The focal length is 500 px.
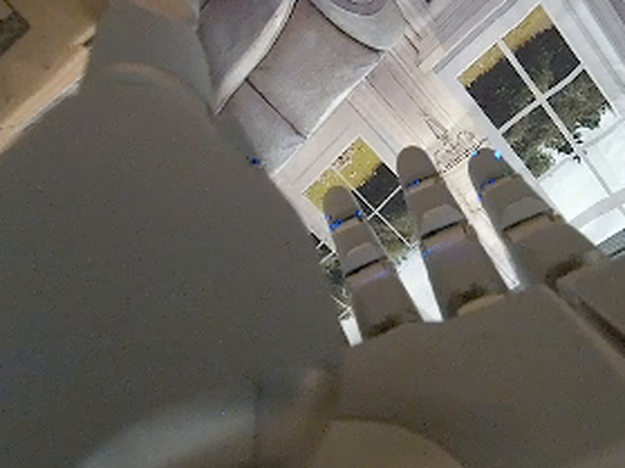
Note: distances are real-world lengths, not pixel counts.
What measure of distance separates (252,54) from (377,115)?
0.24 meters

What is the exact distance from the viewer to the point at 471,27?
0.79 meters

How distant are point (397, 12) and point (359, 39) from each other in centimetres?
7.4

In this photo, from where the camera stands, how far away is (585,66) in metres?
0.80

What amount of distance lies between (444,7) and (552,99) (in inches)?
9.47

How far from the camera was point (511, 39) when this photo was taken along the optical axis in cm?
79.3

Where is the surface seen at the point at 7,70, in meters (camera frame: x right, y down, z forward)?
(-0.113, -0.056, 0.185)

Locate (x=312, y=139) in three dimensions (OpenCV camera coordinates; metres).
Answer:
(0.002, -0.162, 0.909)

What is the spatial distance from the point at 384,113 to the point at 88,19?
29.45 inches

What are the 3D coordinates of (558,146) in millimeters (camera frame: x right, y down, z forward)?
(445, -147, 877)

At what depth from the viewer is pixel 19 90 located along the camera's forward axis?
0.19 meters

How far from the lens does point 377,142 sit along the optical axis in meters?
0.91

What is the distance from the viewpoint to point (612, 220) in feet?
3.07

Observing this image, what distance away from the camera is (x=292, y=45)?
2.722ft

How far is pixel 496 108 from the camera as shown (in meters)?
0.86

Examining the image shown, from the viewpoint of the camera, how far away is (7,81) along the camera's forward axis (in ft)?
0.61
